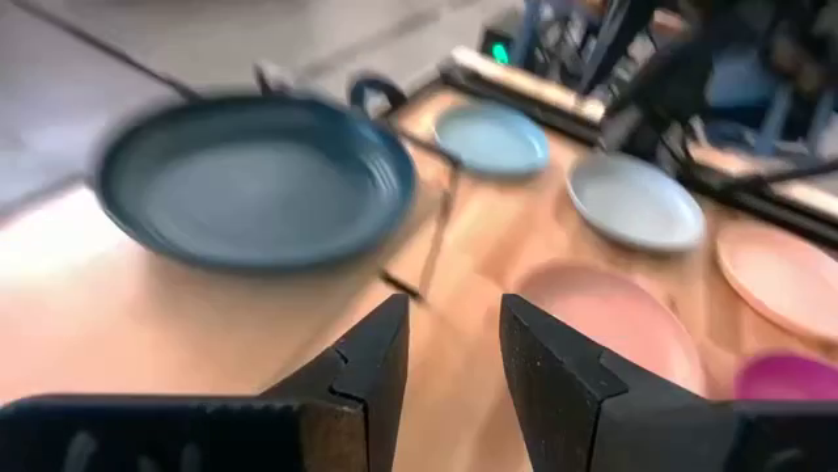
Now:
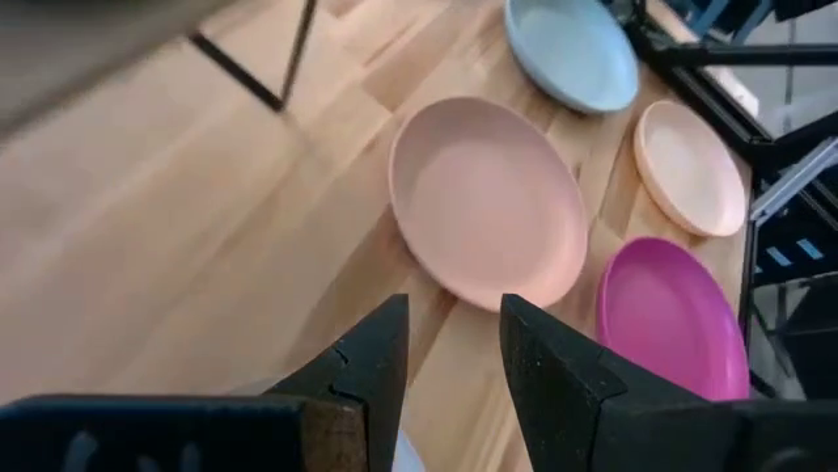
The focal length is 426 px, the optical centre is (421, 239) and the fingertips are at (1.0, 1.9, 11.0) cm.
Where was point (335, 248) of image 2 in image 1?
[478, 400]
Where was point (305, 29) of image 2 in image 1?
[439, 244]
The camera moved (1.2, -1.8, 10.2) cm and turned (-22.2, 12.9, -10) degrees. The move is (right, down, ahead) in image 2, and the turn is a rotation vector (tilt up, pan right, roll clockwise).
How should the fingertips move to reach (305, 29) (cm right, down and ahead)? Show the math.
Same point in image 1: (439, 244)
Lens distortion: small
Without the rotation = (439, 244) rotated by (22.2, -12.9, 10) degrees = (353, 64)
Shift in x = 353 − 305 = 48 px
Pixels from centre = 353 − 421 = -68 px
Depth = (focal length × move right − pixels from centre × move ahead) / shift = (426 × 1.2 − (-68) × 10.2) / 48 = (511.2 − (-693.6)) / 48 = 1204.8 / 48 = 25.1 cm
Right of the camera ≈ -6.9 cm
Down from the camera ≈ -12.6 cm
From the fingertips = (right, down, depth) − fingertips = (-6.9, -12.6, 25.1) − (1.0, 1.9, 11.0) = (-7.9, -14.5, 14.1) cm
Between the fingers? no
